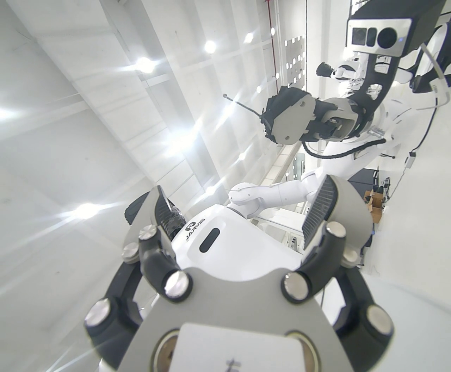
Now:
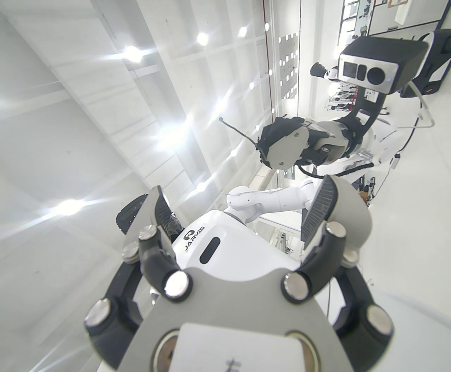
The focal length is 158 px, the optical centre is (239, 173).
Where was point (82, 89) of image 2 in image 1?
[99, 99]
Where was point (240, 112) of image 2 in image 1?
[247, 115]
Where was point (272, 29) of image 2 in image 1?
[278, 33]
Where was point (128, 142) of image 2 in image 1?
[141, 147]
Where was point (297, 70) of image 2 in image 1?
[304, 72]
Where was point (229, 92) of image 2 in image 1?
[237, 97]
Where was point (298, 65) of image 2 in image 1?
[305, 67]
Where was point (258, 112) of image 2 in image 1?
hidden
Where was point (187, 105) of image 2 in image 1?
[196, 110]
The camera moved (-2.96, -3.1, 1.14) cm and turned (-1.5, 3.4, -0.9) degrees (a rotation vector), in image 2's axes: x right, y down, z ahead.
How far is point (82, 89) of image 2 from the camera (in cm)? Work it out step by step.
Same point in image 1: (99, 99)
Lens distortion: small
With the camera's turn undone = (99, 99) rotated by (1.5, -3.4, 0.9) degrees = (81, 87)
Shift in y = 87 - 89 = -2 px, too small to triangulate
Estimated depth ~ 208.5 cm
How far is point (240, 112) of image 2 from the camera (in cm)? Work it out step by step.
Same point in image 1: (247, 115)
Lens distortion: small
With the camera's turn undone = (247, 115) rotated by (1.5, -3.4, 0.9) degrees = (239, 110)
Shift in y = 110 - 112 = -2 px, too small to triangulate
Estimated depth ~ 542.4 cm
